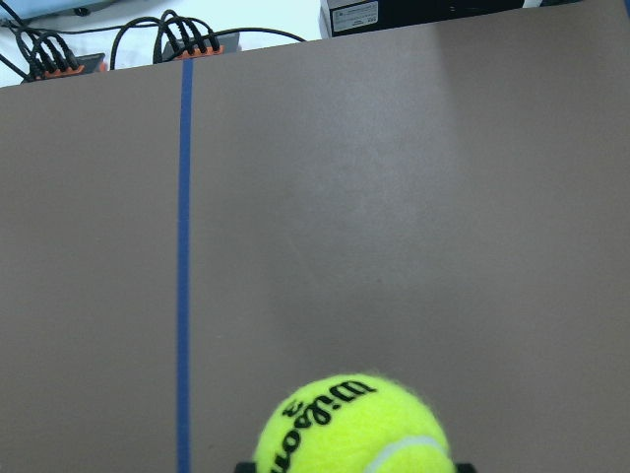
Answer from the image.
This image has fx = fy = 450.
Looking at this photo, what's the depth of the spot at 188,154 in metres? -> 0.403 metres
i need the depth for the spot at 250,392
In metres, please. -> 0.332 metres
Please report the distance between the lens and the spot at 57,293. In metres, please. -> 0.374 metres
